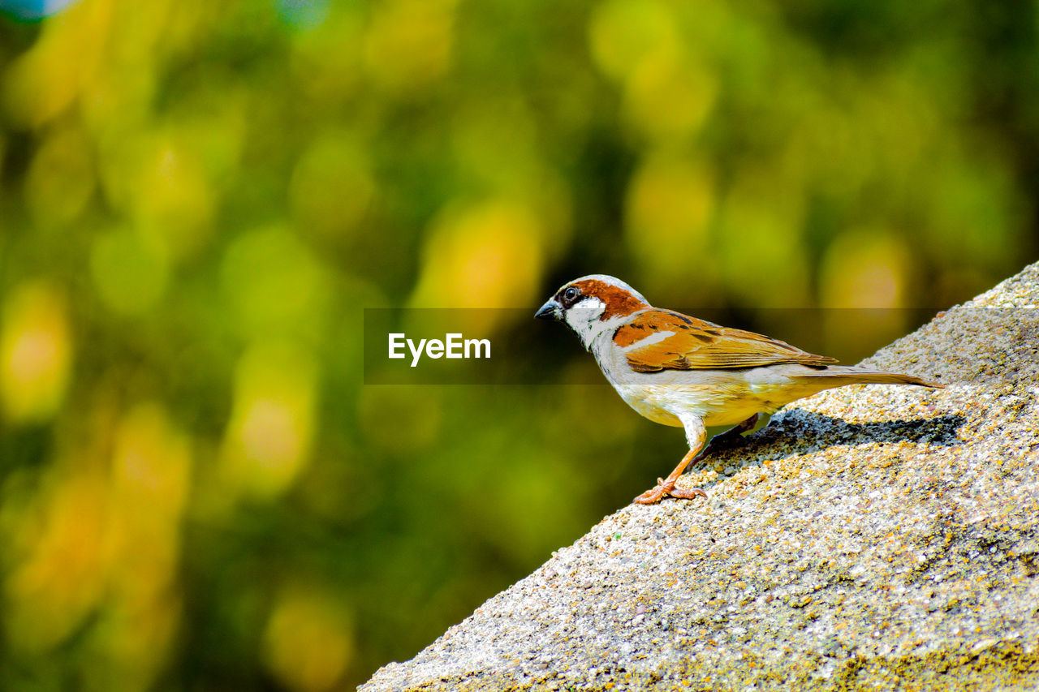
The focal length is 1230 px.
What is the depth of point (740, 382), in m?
0.413
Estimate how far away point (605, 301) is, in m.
0.468
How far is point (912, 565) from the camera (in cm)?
33.7
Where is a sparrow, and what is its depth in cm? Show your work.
Location: (693, 368)
Edge pixels: (534, 315), (939, 387)
Size in the image = sqrt((939 - 534)^2 + (387 - 315)^2) = 411 px
Physical size: about 14.3 cm
Distance from the camera = focal length * physical size / size in the image = 1230 * 14.3 / 411 = 42.8 cm
